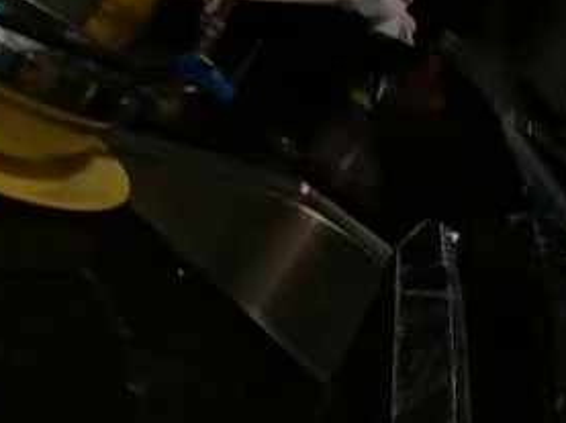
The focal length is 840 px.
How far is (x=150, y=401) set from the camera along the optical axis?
13.73 inches

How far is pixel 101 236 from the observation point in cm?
47.9

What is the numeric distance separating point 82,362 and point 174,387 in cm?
4.3

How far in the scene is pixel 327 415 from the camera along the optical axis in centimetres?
7.7

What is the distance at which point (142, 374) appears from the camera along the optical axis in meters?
0.366

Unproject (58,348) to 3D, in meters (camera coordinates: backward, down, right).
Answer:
(-0.346, 0.053, -0.087)

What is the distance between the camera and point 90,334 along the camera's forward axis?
0.370 metres

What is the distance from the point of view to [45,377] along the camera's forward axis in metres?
0.322

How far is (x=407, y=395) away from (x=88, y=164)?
466 millimetres

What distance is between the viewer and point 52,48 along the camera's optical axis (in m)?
0.433

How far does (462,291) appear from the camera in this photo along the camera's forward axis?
8.7 centimetres

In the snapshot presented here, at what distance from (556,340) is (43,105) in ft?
1.308

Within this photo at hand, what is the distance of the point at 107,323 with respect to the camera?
1.263 feet

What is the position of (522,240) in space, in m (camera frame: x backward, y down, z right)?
(-0.091, 0.003, 0.027)

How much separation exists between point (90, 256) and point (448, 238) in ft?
1.207

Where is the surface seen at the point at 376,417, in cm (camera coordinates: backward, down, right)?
(-7.2, 1.8, 0.8)
